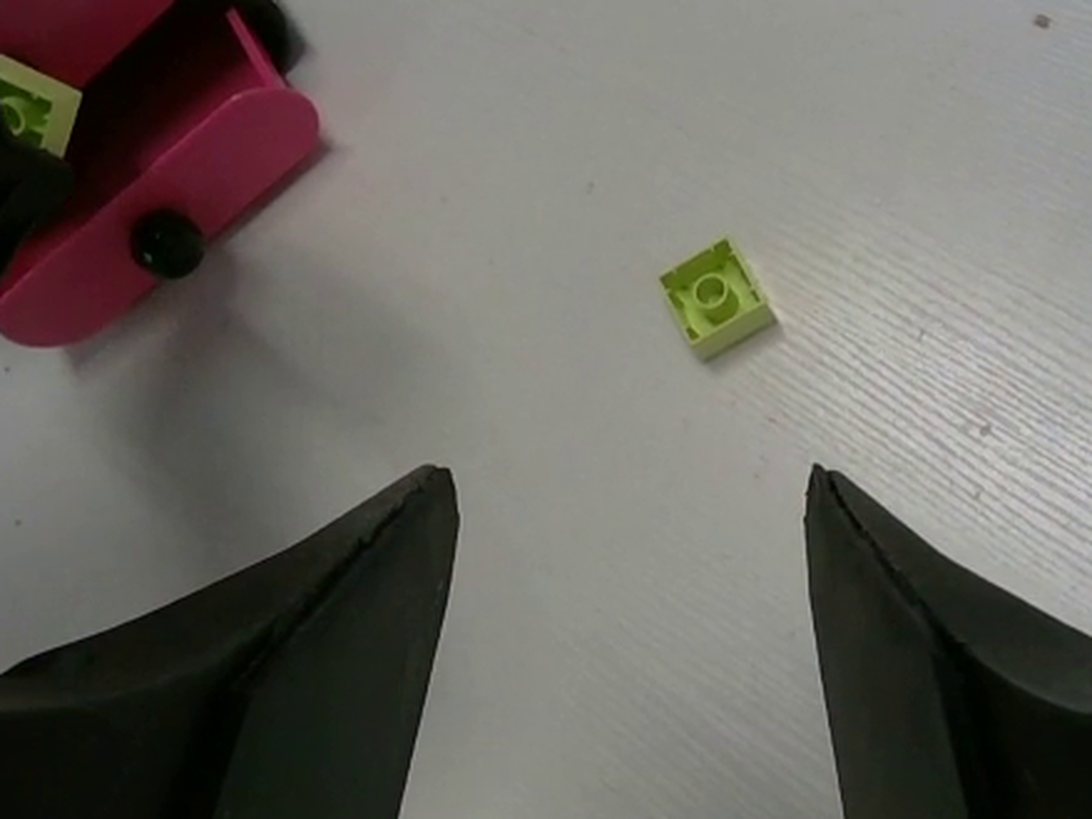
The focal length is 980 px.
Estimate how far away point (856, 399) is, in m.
0.35
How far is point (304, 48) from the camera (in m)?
0.48
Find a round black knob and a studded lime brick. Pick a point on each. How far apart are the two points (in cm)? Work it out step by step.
Round black knob: at (167, 245), depth ≈ 42.5 cm
Studded lime brick: at (36, 105), depth ≈ 36.1 cm
Difference in the image plane ≈ 4.7 cm
Depth difference = 42.5 - 36.1 = 6.4 cm
Distance = √(difference in the image plane² + depth difference²) = √(4.7² + 6.4²) = 7.9 cm
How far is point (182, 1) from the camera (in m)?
0.42
